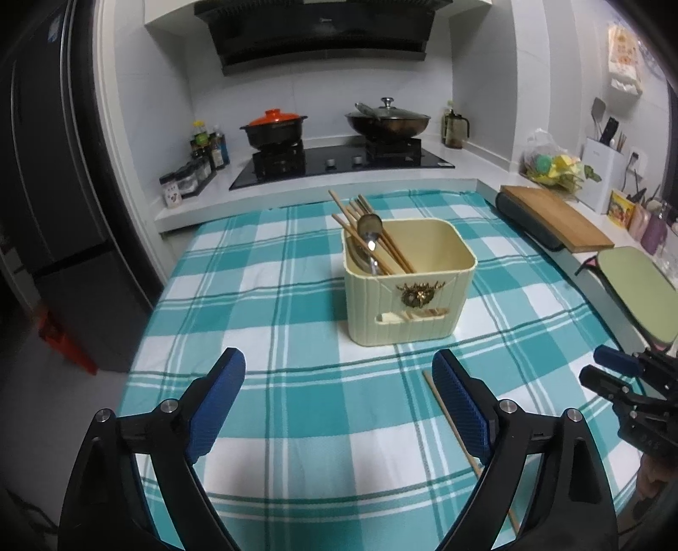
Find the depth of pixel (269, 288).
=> 18 inches.
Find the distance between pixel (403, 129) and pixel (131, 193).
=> 35 inches.
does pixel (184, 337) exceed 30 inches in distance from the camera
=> No.
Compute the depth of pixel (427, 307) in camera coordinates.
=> 12 inches.
